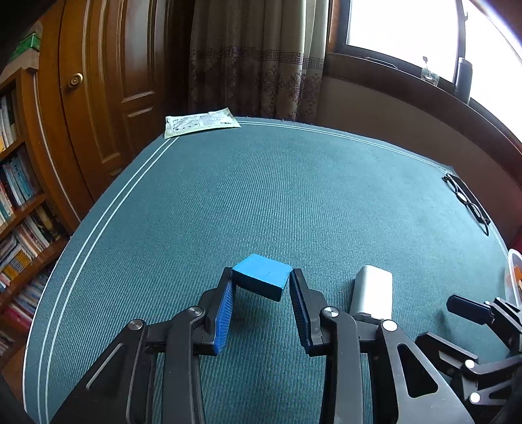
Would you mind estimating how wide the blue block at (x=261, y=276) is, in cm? Around 3.0cm across.
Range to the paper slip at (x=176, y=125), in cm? 34.1cm, roughly.
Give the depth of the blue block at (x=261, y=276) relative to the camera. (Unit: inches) 4.2in, roughly.
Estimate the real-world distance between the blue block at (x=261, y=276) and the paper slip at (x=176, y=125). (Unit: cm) Estimated: 36.2cm.
